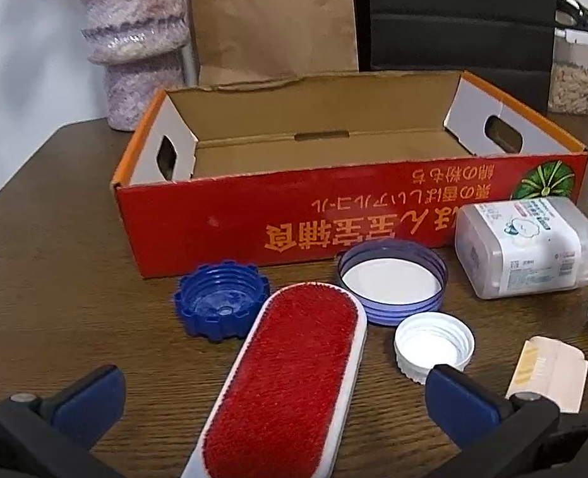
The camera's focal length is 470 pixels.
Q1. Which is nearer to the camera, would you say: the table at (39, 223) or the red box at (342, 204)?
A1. The red box.

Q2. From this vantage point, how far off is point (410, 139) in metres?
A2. 0.492 m.

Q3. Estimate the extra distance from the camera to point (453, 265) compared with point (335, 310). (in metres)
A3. 0.072 m.

